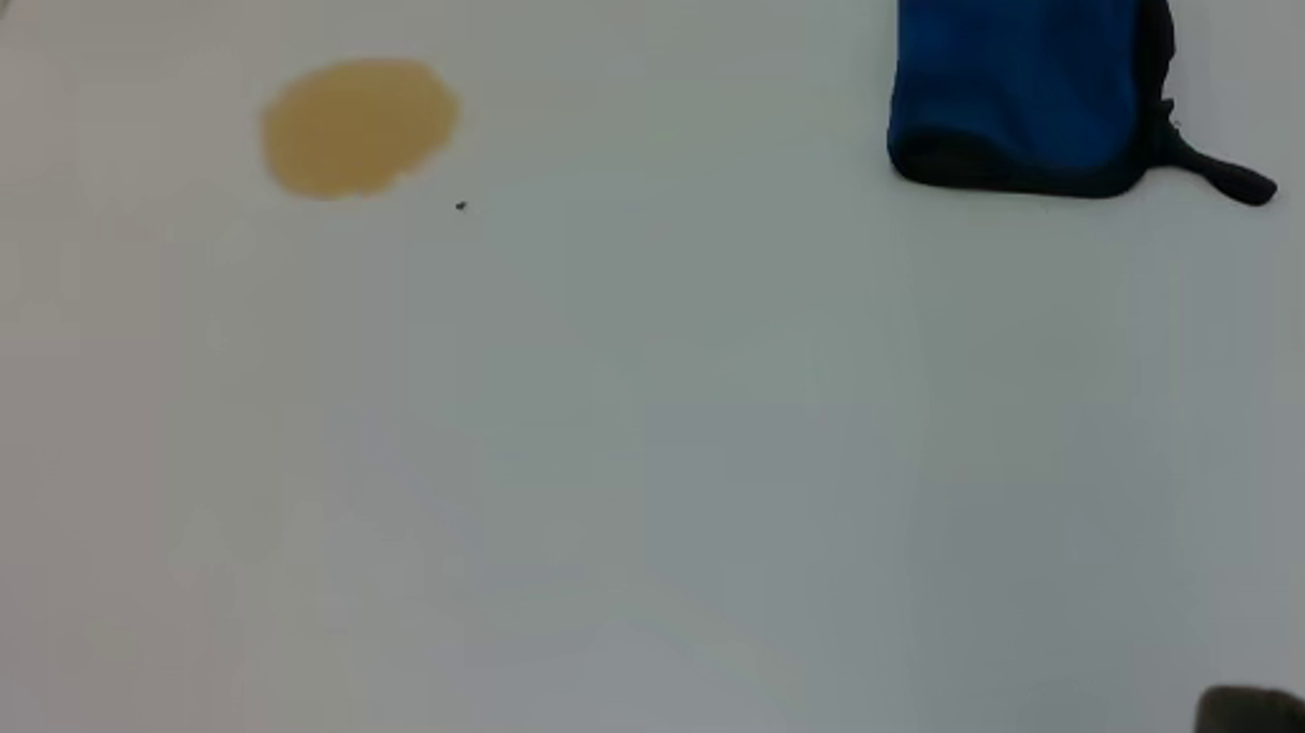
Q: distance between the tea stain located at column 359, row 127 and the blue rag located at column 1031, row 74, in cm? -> 27.1 centimeters
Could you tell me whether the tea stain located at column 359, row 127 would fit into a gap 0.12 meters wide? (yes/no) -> yes
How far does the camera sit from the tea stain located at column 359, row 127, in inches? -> 24.4 inches
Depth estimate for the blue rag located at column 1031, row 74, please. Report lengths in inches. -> 24.2 inches
